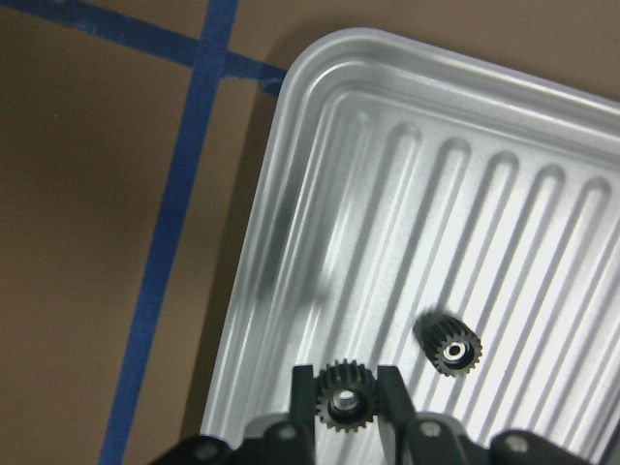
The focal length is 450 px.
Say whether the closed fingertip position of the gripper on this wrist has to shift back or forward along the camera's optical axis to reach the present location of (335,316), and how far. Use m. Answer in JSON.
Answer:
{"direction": "forward", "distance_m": 0.027}

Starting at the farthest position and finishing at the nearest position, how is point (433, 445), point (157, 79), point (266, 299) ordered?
point (266, 299), point (157, 79), point (433, 445)

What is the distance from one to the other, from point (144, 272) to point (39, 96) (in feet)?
0.244

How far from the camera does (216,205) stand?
174 millimetres

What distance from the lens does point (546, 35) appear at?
0.165 meters

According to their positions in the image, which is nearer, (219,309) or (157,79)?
(157,79)

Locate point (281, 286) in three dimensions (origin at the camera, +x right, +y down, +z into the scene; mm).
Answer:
(-12, 22, 182)

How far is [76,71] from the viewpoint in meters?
0.160

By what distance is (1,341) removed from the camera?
0.183 meters

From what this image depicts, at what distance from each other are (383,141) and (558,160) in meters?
0.070

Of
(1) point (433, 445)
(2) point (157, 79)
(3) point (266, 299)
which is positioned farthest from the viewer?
(3) point (266, 299)

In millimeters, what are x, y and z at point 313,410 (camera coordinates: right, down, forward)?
(0, 49, 125)

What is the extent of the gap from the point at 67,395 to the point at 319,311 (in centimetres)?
11.3

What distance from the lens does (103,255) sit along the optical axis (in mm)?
177

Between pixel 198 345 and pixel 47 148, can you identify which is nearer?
pixel 47 148

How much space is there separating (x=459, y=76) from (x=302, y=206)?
0.242 ft

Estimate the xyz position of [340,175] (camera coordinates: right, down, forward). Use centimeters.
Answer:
(1.1, -2.2, 17.3)

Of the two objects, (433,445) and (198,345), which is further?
(198,345)

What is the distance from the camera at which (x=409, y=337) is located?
0.191m

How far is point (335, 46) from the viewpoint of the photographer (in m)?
0.152

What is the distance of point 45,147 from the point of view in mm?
166

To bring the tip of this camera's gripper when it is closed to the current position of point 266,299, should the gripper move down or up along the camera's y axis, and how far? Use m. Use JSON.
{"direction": "up", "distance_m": 0.030}

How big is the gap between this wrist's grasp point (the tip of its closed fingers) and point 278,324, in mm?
41

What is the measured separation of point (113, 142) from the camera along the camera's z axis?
167 millimetres

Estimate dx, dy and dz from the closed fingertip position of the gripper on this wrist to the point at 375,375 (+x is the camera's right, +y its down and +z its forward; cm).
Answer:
(1.5, 0.3, 3.3)

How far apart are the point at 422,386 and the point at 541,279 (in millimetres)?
68

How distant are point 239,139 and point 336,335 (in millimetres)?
89
